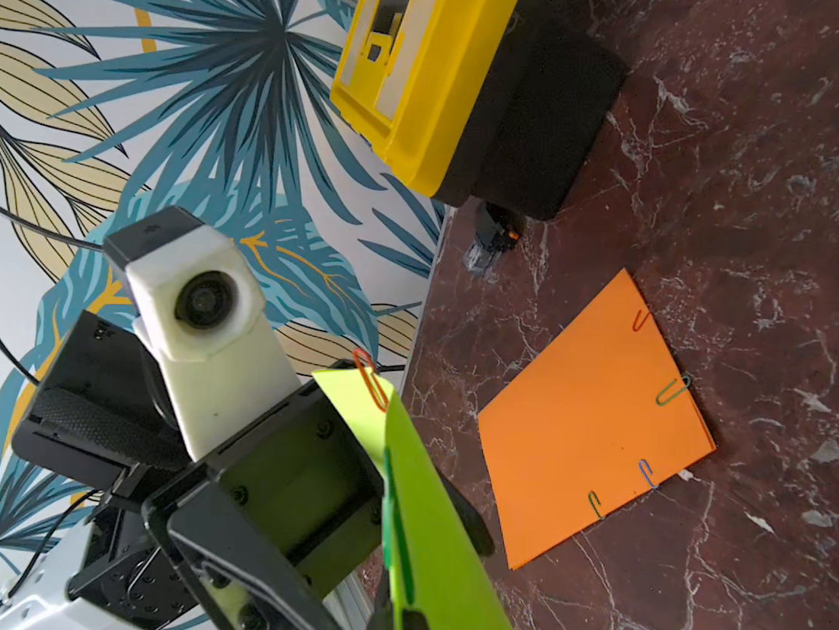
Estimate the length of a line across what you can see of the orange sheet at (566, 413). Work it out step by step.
Actual size: about 14.4 cm
Edges: (535, 359), (619, 507)
Size in pixels = sqrt((619 - 535)^2 + (507 - 359)^2) = 170 px
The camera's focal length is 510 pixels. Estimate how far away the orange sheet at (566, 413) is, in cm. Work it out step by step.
Distance = focal length * actual size / size in pixels = 510 * 14.4 / 170 = 43.2 cm
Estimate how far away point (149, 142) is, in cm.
63.3
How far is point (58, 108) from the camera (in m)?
0.592
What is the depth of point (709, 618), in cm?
29.8
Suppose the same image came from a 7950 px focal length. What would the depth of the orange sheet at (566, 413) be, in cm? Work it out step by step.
Distance = focal length * actual size / size in pixels = 7950 * 14.4 / 170 = 673.4 cm
